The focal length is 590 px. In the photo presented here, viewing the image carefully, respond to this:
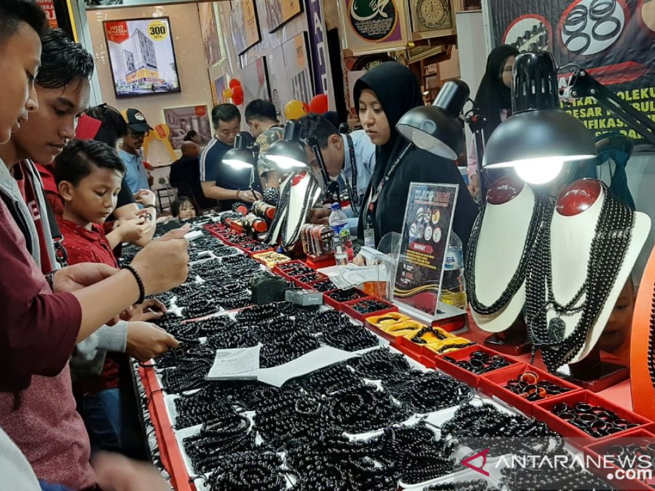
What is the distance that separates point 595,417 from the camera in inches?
50.8

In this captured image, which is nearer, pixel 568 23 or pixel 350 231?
pixel 568 23

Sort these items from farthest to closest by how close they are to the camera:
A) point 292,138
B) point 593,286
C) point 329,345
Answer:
point 292,138 > point 329,345 > point 593,286

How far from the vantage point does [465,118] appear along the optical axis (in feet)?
7.03

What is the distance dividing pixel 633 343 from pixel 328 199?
9.03ft

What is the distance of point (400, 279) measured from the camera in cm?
225

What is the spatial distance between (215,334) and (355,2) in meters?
4.13

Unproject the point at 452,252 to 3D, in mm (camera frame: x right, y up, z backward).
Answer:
(434, -24, -2032)

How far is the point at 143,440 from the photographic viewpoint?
1904mm

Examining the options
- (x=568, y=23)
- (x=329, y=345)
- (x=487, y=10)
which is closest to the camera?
(x=329, y=345)

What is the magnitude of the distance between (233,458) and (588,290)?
38.8 inches

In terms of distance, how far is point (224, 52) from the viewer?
1015cm

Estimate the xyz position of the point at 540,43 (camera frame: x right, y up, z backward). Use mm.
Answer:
(964, 915, -2658)

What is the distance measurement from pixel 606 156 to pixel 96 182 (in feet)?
6.53

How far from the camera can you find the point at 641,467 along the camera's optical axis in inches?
43.3

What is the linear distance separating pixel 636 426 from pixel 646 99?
1.47 m

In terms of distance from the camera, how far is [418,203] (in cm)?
221

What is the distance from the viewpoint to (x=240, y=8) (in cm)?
897

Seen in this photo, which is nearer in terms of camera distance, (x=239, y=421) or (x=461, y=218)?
(x=239, y=421)

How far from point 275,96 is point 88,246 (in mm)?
5796

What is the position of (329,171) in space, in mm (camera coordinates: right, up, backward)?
(17, 507, -4016)

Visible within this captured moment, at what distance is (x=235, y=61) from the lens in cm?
967

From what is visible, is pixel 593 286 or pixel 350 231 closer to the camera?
pixel 593 286
